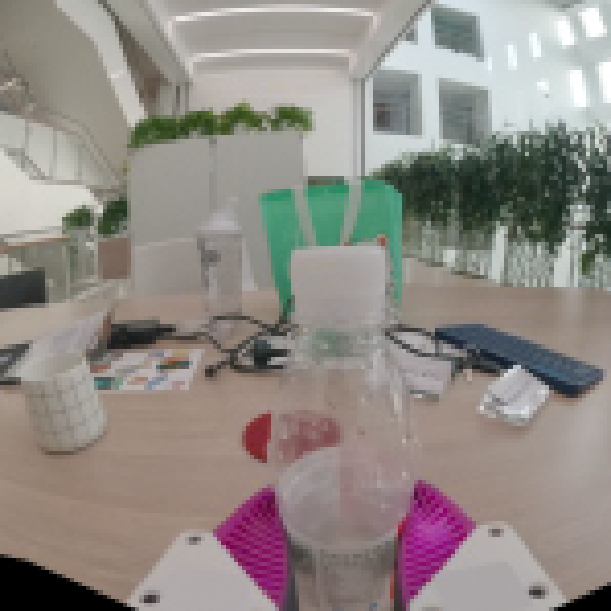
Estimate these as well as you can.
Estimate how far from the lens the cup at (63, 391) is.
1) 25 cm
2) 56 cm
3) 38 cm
1)
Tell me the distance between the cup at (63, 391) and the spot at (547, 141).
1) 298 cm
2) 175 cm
1)
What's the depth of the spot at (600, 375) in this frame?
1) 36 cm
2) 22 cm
1)
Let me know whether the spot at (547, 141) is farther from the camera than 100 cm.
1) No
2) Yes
2)
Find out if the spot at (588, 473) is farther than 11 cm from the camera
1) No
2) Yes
2)
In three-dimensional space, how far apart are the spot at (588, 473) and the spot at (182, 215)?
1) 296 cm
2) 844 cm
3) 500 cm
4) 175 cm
1)
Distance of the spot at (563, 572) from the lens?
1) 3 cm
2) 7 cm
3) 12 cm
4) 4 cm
3)
